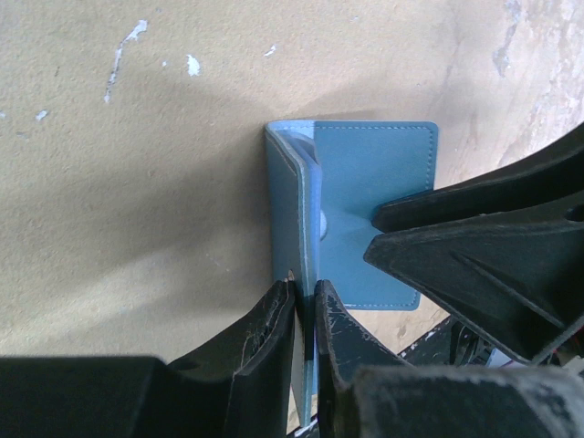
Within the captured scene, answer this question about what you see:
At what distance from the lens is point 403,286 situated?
0.200 meters

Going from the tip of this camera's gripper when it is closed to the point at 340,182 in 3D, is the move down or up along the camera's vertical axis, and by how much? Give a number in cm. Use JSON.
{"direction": "up", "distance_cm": 4.4}

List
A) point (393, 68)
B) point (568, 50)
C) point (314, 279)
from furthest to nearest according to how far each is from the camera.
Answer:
1. point (568, 50)
2. point (393, 68)
3. point (314, 279)

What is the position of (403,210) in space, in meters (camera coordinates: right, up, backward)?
(0.053, 0.004, -0.182)

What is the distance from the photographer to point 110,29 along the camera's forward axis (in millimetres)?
131

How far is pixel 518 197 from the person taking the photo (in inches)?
6.41

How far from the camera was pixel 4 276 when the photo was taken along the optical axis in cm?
13.3

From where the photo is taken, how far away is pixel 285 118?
186mm

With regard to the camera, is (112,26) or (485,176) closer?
(112,26)

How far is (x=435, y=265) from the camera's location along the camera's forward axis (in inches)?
6.25

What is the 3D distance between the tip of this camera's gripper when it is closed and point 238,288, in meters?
0.060

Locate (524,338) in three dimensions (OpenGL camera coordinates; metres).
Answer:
(0.096, -0.049, -0.153)

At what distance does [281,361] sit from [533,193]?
0.131 m

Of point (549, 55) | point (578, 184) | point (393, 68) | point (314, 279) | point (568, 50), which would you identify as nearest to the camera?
point (314, 279)

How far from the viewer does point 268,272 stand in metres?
0.208

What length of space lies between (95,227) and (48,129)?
3.6cm

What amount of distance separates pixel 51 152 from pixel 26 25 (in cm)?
3.7

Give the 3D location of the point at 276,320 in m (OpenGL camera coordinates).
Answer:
(-0.004, -0.026, -0.101)

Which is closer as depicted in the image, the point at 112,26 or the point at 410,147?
the point at 112,26

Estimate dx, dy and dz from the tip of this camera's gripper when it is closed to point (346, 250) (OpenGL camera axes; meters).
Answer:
(0.022, 0.011, -0.046)

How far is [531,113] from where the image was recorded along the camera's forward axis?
0.382 metres

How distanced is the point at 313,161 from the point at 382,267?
66 mm

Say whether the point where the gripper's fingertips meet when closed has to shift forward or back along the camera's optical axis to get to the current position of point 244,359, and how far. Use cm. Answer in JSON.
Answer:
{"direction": "back", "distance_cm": 7.1}

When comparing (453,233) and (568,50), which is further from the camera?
(568,50)

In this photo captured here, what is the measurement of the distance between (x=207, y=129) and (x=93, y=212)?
0.173ft

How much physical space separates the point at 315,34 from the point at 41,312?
159 millimetres

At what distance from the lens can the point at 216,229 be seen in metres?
0.180
